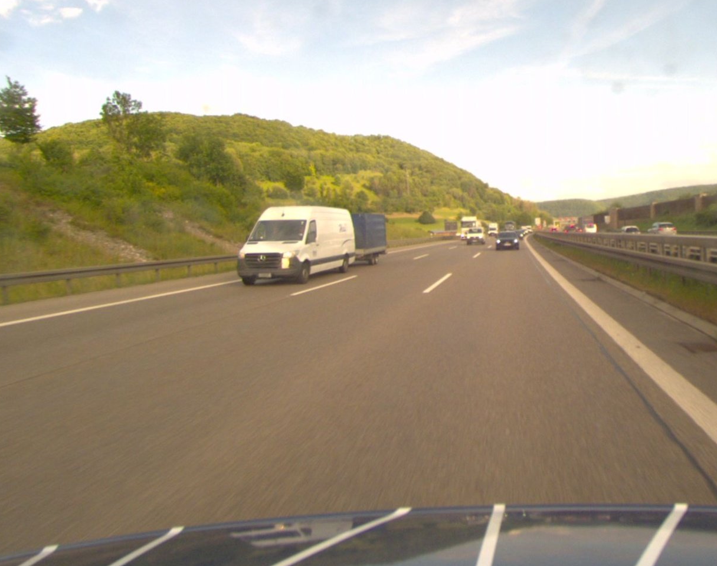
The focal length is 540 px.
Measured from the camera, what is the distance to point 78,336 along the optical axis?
1111 centimetres

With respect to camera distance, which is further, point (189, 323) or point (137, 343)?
point (189, 323)

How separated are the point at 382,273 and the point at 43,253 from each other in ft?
43.1

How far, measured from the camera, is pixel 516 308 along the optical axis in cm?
1067

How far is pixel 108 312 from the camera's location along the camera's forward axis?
47.1 ft

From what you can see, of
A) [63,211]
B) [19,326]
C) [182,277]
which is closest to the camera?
[19,326]

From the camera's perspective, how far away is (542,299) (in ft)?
38.4

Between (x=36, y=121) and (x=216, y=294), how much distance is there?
28420 mm

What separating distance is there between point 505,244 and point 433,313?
97.0ft

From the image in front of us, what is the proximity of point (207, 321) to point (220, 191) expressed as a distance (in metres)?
38.0

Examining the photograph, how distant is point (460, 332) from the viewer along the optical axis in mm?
8767

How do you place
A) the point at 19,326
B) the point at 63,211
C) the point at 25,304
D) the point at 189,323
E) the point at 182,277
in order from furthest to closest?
the point at 63,211, the point at 182,277, the point at 25,304, the point at 19,326, the point at 189,323

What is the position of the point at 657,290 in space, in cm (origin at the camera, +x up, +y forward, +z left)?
(-22, 951, -591)

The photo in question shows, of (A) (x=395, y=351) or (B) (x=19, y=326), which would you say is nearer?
(A) (x=395, y=351)

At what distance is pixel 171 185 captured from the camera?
4731cm

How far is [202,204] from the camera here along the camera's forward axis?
45.9 m

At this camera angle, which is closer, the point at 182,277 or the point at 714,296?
the point at 714,296

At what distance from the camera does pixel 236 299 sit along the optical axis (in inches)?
617

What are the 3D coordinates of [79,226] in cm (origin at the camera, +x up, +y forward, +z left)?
(291, 3042, 1265)

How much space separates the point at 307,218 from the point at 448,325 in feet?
33.9

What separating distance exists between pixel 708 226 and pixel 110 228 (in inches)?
2380

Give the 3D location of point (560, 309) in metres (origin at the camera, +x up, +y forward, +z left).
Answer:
(-0.57, 10.16, -4.10)

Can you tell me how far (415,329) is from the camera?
939 centimetres
